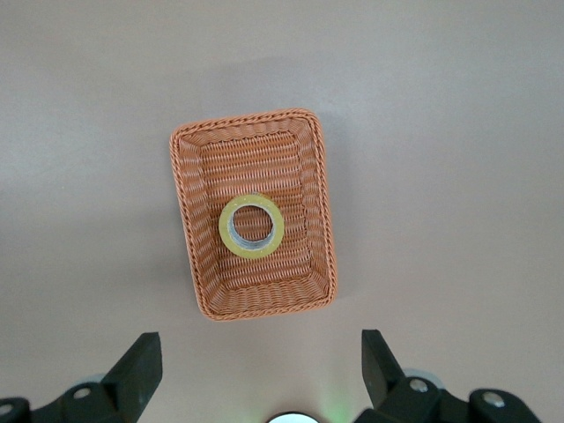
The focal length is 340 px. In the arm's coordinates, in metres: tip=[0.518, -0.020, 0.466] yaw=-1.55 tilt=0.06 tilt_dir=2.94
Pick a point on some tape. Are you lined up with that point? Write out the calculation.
Tape: at (245, 248)
Spot straight below the gripper: (278, 201)
Offset right in the picture ≈ -0.059 m
Offset up in the picture ≈ -0.075 m
Picture right, in the arm's axes = (cos(yaw), sin(yaw)) = (cos(-1.55), sin(-1.55)) = (0.021, -1.000)
Picture up, in the arm's axes = (-sin(yaw), cos(yaw)) = (1.000, 0.021)
Move = offset right · picture right + offset up · picture up = -0.059 · (0.021, -1.000) + (-0.075) · (1.000, 0.021) = (-0.076, 0.057) m
Goal = tip + move = (0.518, -0.020) + (-0.076, 0.057) = (0.442, 0.037) m
Distance to move = √((-0.076)² + 0.057²) = 0.095 m
Lined up (within 0.02 m)? 0.095 ≥ 0.02, so no
